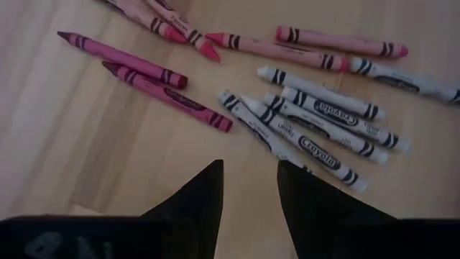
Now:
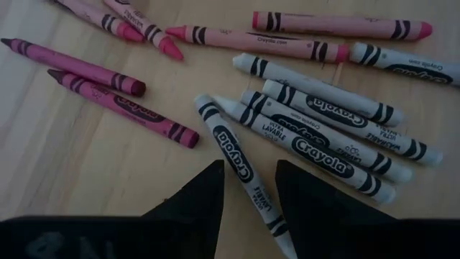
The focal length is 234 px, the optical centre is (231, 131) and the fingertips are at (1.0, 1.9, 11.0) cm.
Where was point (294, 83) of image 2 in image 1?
[306, 90]
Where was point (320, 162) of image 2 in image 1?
[317, 157]
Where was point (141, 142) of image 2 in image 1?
[184, 127]
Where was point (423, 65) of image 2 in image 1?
[400, 77]
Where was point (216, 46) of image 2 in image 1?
[246, 51]
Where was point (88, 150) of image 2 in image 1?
[139, 130]
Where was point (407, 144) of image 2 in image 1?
[385, 138]
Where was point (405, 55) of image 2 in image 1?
[388, 68]
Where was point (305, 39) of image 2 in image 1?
[317, 51]
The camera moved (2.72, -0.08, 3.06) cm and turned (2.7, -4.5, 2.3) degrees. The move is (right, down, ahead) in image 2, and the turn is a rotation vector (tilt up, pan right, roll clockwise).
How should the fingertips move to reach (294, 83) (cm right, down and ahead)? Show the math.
In image 1: (306, 90)
Lens distortion: small
With the camera's turn undone = (306, 90) rotated by (-2.7, 4.5, -2.3) degrees = (325, 97)
Shift in x = 325 - 294 = 31 px
Pixels from centre = 325 - 231 = 94 px
Depth = (focal length · move right - pixels from centre · move ahead) / shift = (234 · 2.72 - 94 · 3.06) / 31 = (636.48 - 287.64) / 31 = 348.84 / 31 = 11.3 cm
Right of the camera = (x - centre x) · depth / focal length = (294 - 231) · 11.3 / 234 = 3.0 cm
Down from the camera = (y - centre y) · depth / focal length = (83 - 131) · 11.3 / 234 = -2.3 cm
From the fingertips = (right, down, depth) - fingertips = (3.0, -2.3, 11.3) - (1.0, 1.9, 11.0) = (2.0, -4.2, 0.3) cm
If I closed now, would that point be between the fingertips? no
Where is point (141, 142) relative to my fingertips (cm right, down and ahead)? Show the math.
In image 1: (184, 127)
Lens distortion: small
With the camera's turn undone = (184, 127) rotated by (-2.7, 4.5, -2.3) degrees = (203, 140)
Shift in x = 203 - 141 = 62 px
Pixels from centre = 203 - 231 = -28 px
Depth = (focal length · move right - pixels from centre · move ahead) / shift = (234 · 2.72 - (-28) · 3.06) / 62 = (636.48 - (-85.68)) / 62 = 722.16 / 62 = 11.6 cm
Right of the camera = (x - centre x) · depth / focal length = (141 - 231) · 11.6 / 234 = -4.5 cm
Down from the camera = (y - centre y) · depth / focal length = (142 - 131) · 11.6 / 234 = 0.5 cm
From the fingertips = (right, down, depth) - fingertips = (-4.5, 0.5, 11.6) - (1.0, 1.9, 11.0) = (-5.5, -1.4, 0.6) cm
If I closed now, would that point be between the fingertips? no
